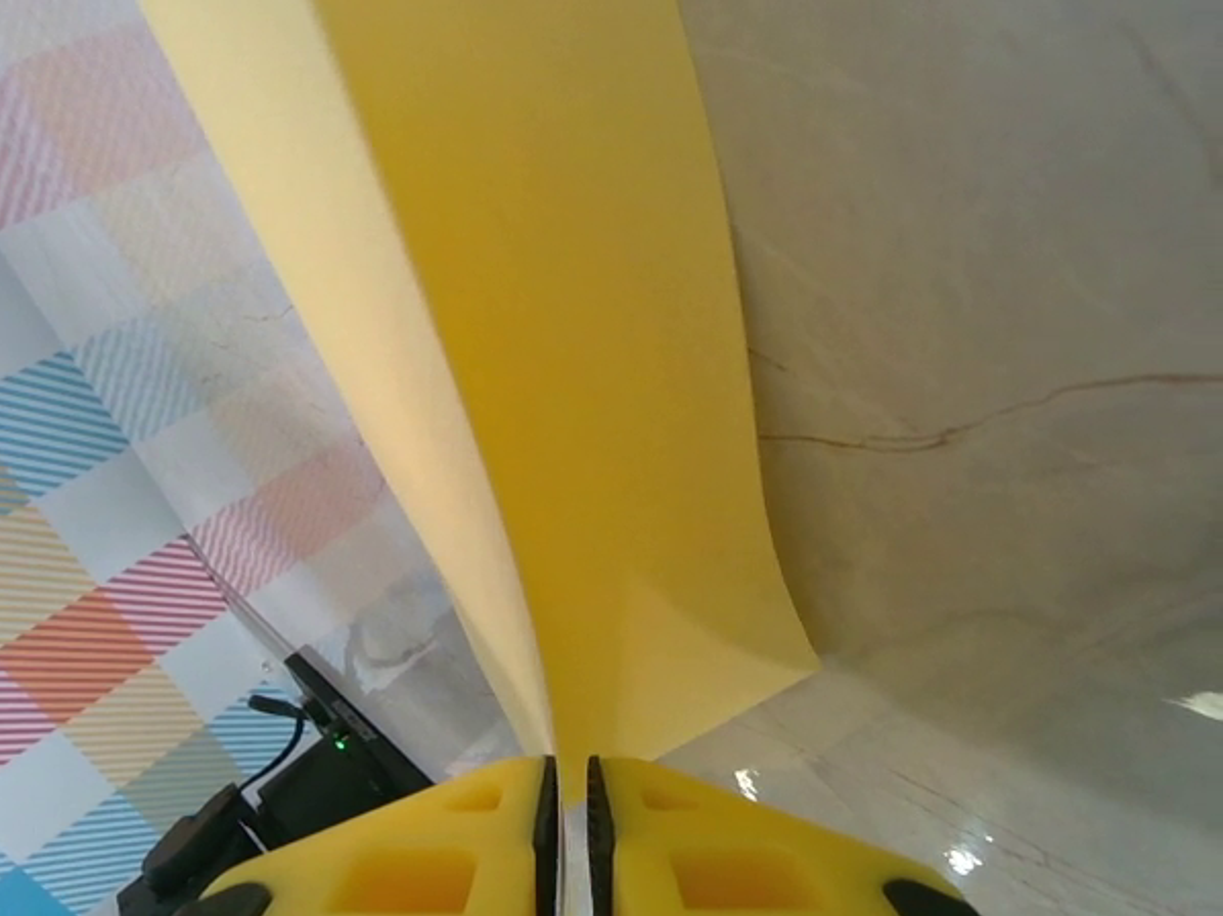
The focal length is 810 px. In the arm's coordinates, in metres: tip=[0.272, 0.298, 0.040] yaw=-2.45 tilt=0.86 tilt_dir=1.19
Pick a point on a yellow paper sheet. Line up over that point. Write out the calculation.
Yellow paper sheet: at (475, 182)
Going straight down, the gripper lands at: (669, 701)
Gap right in the picture ≈ -0.029 m
Gap up in the picture ≈ 0.058 m
Picture right, in the arm's axes = (cos(yaw), sin(yaw)) = (cos(-2.45), sin(-2.45)) = (-0.770, -0.638)
Picture up, in the arm's axes = (-sin(yaw), cos(yaw)) = (0.638, -0.770)
Move = gap right × picture right + gap up × picture up = -0.029 × (-0.770, -0.638) + 0.058 × (0.638, -0.770) = (0.059, -0.026) m
Target = tip + move = (0.272, 0.298) + (0.059, -0.026) = (0.331, 0.272) m
Distance to move = √(0.059² + (-0.026)²) = 0.064 m
Already lined up (within 0.02 m)? 0.064 ≥ 0.02, so no
